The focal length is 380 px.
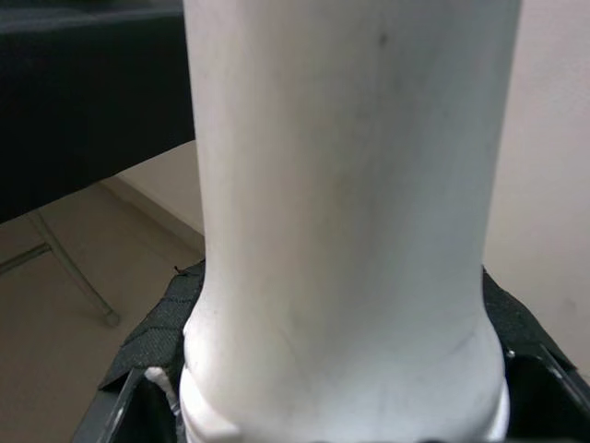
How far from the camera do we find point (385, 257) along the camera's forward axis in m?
0.062

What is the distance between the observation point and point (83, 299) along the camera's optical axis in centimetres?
82.8

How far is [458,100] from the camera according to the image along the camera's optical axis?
55mm

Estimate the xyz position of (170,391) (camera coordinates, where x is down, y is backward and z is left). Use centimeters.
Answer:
(2.8, -6.3, 2.2)

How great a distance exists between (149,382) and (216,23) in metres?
0.059

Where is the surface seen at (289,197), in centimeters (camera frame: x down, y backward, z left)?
(-0.4, -6.2, 0.1)

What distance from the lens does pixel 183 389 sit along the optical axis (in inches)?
2.49

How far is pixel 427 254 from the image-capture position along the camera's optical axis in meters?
0.063

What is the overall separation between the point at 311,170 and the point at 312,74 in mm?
14

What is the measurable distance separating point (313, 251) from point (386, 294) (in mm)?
14

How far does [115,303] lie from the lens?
0.837 meters

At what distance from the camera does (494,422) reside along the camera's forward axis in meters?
0.063

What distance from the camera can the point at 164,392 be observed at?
6.3cm

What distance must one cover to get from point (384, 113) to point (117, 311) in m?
0.899

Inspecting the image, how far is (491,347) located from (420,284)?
0.017 metres

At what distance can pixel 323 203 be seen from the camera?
0.061 metres

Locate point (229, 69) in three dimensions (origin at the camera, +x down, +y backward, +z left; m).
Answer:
(-0.025, -0.061, 0.011)

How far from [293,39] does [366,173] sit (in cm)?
2.3
